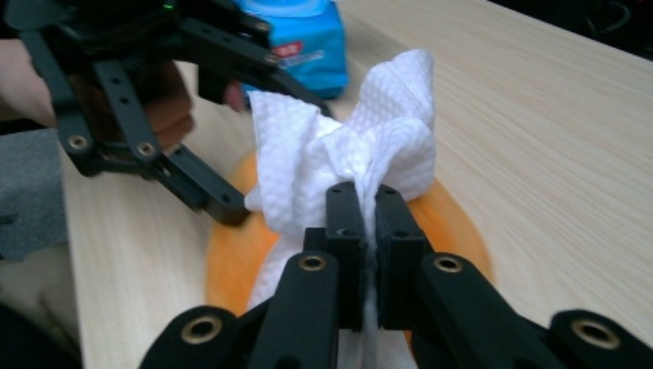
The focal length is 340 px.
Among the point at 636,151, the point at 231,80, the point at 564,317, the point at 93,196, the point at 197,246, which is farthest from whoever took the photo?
the point at 636,151

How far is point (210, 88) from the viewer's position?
7.85 inches

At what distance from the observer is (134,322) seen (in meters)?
0.188

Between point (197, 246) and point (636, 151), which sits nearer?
point (197, 246)

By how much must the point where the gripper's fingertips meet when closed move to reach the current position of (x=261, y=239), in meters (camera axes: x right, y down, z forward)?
(-0.031, 0.010, 0.003)

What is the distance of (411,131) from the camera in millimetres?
100

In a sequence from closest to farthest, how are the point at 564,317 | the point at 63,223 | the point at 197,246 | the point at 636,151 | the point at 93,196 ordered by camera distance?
1. the point at 564,317
2. the point at 197,246
3. the point at 93,196
4. the point at 636,151
5. the point at 63,223

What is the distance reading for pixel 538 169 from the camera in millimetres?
269

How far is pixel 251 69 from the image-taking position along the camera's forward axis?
0.571 ft

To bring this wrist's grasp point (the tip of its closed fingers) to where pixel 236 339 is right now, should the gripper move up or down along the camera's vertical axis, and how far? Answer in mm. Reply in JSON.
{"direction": "down", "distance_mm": 16}

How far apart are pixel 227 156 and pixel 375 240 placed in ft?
0.724

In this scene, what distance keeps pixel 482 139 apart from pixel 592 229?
0.351 ft

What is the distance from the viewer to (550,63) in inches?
15.13

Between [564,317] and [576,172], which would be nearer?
[564,317]

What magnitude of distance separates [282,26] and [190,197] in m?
0.218

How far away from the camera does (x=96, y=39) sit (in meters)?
0.138

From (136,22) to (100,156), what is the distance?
2.60 inches

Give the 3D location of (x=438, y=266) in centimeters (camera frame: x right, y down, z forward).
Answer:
(2.3, 1.6, 6.7)

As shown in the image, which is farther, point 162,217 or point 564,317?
point 162,217

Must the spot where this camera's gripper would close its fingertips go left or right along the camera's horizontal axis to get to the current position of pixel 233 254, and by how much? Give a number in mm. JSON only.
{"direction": "left", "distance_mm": 41}

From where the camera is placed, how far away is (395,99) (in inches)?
4.42

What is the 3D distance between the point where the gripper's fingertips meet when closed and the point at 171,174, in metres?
0.078

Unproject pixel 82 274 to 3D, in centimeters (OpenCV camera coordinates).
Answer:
(-15.2, 5.6, 20.8)

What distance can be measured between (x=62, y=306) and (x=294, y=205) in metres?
0.290

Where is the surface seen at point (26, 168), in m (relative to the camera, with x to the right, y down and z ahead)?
(-1.089, -0.064, 1.211)

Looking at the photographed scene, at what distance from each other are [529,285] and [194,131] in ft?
0.936

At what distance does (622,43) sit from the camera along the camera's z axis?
4.653 feet
